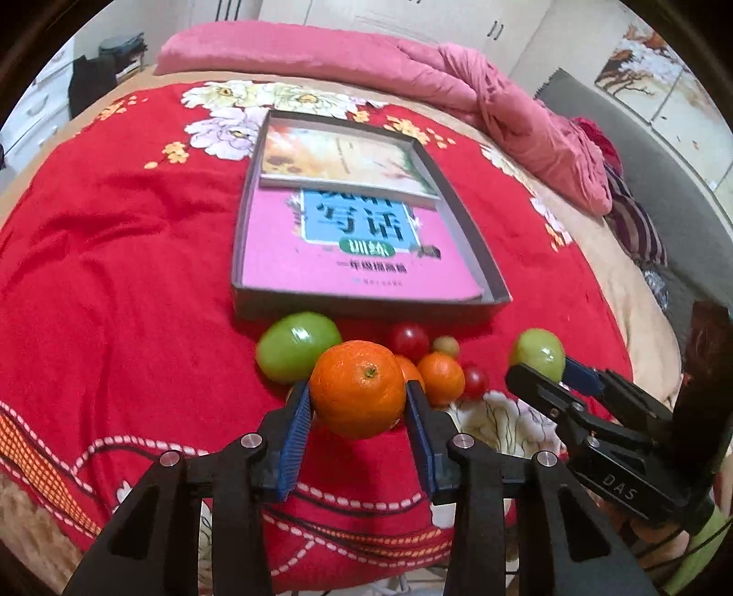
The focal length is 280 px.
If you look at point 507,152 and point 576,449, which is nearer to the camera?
point 576,449

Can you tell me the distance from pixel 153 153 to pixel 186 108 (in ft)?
0.467

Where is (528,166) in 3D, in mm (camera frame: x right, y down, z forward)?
(462, -404, 599)

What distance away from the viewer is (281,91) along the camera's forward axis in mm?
376

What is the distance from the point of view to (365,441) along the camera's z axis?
17.0 centimetres

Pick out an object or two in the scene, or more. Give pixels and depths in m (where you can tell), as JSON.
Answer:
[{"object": "pink book", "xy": [358, 256], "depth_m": 0.236}, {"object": "pale small fruit", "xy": [446, 345], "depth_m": 0.209}, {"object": "grey shallow box", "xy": [366, 307], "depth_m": 0.189}, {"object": "red flowered spread", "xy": [114, 256]}, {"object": "floral book", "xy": [339, 160], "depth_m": 0.298}, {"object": "pink duvet", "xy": [366, 63]}]

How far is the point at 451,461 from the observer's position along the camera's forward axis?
0.072 metres

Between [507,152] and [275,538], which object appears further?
[507,152]

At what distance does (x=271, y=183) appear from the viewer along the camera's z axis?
246 mm

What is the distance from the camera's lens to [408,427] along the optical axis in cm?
10.3

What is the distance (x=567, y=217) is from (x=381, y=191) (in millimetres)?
556

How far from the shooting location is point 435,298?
0.239m

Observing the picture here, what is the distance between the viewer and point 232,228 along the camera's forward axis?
0.213m

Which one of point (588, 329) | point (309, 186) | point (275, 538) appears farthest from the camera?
point (588, 329)

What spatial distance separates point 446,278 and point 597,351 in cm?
26.2

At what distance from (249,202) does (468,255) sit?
22.3 centimetres

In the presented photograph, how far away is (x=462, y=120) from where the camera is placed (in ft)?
2.170

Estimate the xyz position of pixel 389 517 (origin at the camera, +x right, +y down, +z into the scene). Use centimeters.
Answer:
(1.9, 13.4, 15.0)
